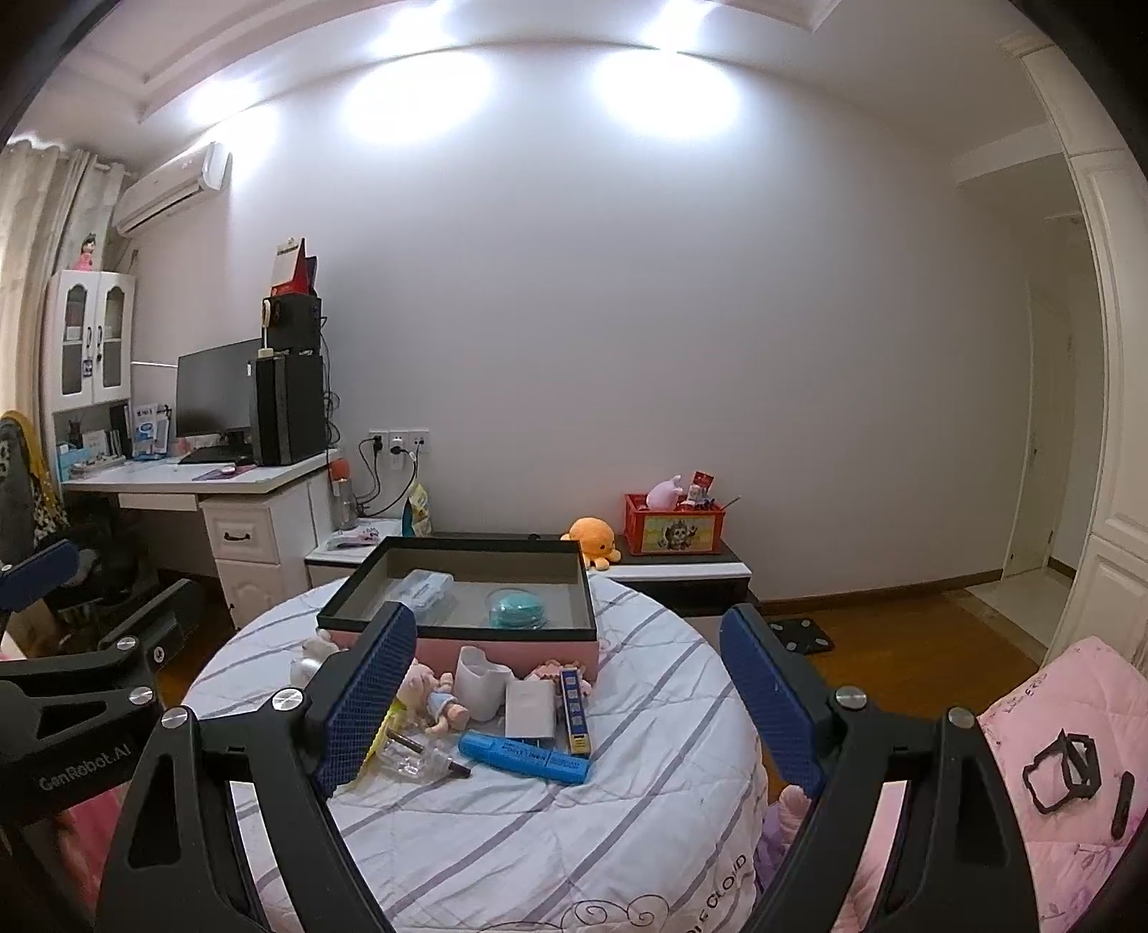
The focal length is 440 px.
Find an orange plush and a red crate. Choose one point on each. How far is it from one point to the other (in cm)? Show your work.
Orange plush: pixel (592, 532), depth: about 137.9 cm
Red crate: pixel (691, 530), depth: about 146.9 cm
Offset across the image: about 34.6 cm
Depth offset = 146.9 - 137.9 = 9.0 cm
Straight-line distance = sqrt(offset across the image^2 + depth offset^2) = sqrt(34.6^2 + 9.0^2) = 35.8 cm
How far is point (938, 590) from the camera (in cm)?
185.1
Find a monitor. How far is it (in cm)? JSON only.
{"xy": [213, 380], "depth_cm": 132.3}
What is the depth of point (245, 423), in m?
1.36
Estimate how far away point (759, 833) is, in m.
0.22
